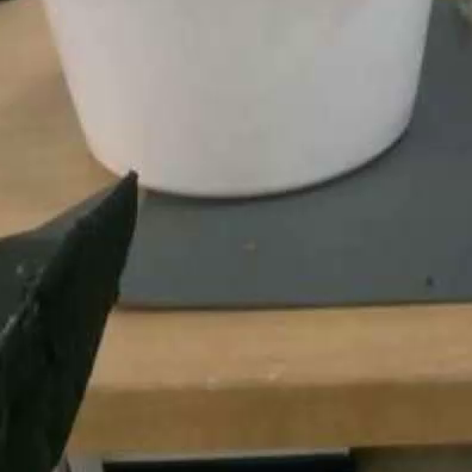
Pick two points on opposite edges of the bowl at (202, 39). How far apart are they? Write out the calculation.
Actual span ≈ 17.9 cm
Endpoints: (57, 49), (428, 24)
Apparent span = sqrt((428 - 57)^2 + (49 - 24)^2) = 372 px
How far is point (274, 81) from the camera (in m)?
0.247
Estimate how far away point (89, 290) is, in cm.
10.8
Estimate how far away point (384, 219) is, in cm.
26.3
